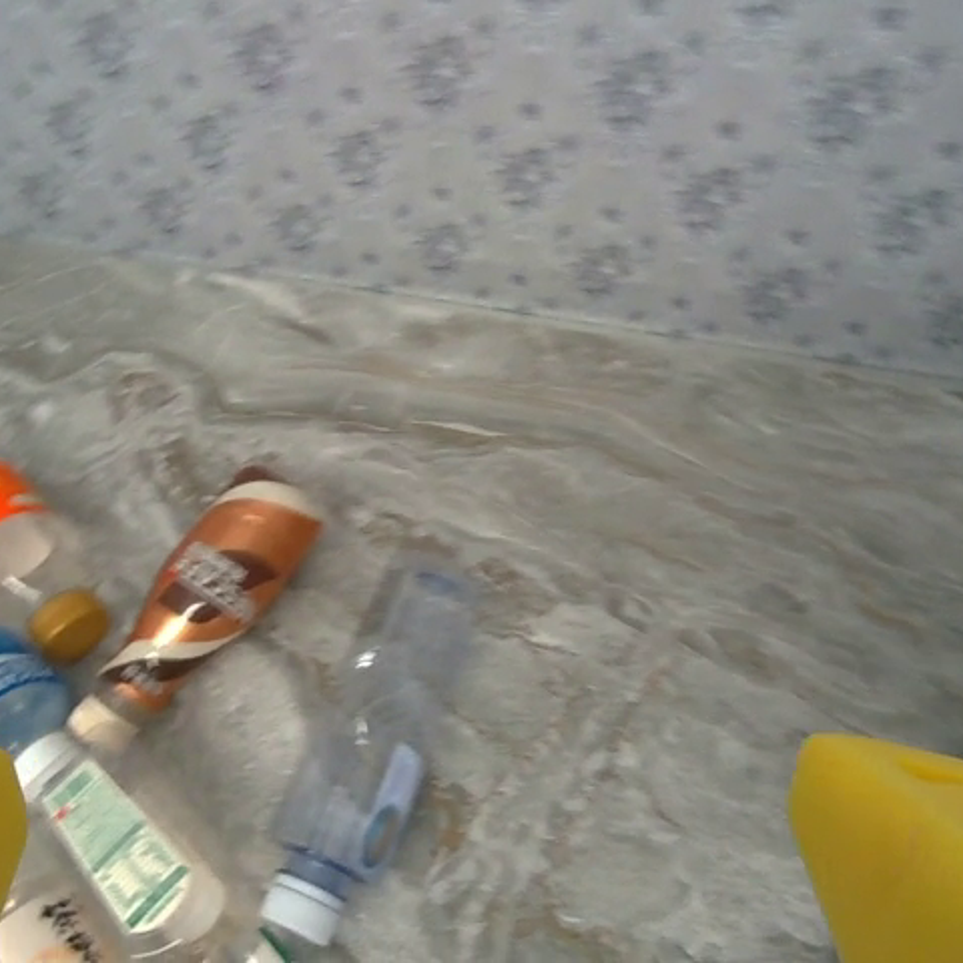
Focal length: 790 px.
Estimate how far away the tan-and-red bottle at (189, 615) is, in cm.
38.8
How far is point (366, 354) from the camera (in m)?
0.565
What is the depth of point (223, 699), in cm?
41.9
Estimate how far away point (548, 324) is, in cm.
57.2
